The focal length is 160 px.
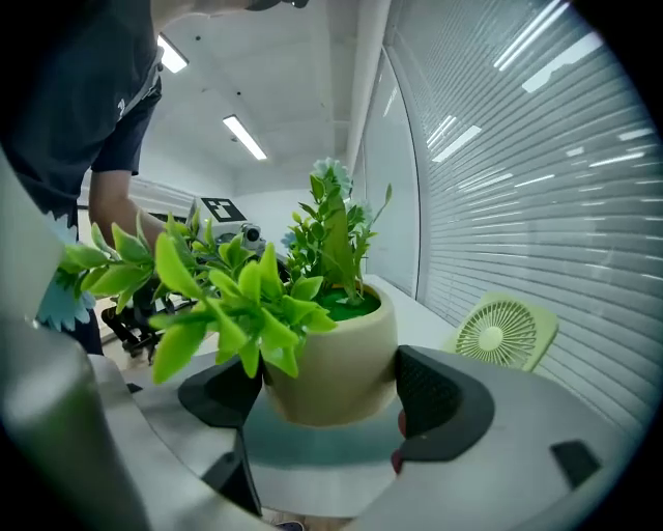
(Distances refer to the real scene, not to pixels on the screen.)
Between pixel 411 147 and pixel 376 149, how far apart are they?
0.638m

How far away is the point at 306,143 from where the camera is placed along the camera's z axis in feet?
7.720

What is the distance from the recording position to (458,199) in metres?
0.304

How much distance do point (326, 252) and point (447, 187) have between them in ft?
1.492

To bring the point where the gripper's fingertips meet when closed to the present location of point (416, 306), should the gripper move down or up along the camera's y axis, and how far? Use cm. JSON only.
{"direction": "down", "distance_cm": 7.8}

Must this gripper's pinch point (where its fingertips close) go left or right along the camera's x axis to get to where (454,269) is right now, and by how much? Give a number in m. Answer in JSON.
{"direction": "right", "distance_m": 0.327}

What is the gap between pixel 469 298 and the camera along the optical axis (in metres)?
0.282

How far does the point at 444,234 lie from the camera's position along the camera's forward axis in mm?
379

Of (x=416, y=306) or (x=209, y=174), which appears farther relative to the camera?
(x=209, y=174)

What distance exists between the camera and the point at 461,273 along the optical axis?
31.2 cm

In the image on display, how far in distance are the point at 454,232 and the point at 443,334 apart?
0.252 m

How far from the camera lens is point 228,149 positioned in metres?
2.110

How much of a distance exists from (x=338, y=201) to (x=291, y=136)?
3.017 metres

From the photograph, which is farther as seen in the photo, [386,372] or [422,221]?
[422,221]

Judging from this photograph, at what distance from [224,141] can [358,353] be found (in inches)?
129.74

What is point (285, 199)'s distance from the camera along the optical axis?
2.902m

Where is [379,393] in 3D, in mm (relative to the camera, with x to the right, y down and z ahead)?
(24, 63, 63)

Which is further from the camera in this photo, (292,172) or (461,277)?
(292,172)

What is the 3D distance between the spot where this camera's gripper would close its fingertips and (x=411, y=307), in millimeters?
458

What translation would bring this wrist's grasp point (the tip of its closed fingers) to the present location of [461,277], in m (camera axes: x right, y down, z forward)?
(0.323, -0.027, 0.206)

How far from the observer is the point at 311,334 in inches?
2.08

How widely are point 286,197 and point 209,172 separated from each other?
5.109ft

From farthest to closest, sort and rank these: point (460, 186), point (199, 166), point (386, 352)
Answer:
point (199, 166) → point (460, 186) → point (386, 352)

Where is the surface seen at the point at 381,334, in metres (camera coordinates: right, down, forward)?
(0.022, 0.028, 0.061)

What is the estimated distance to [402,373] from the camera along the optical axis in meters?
0.064

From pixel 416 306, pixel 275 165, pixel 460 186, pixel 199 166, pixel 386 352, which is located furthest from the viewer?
pixel 275 165

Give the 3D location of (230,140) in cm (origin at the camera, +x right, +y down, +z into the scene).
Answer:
(-164.9, -208.4, 190.6)
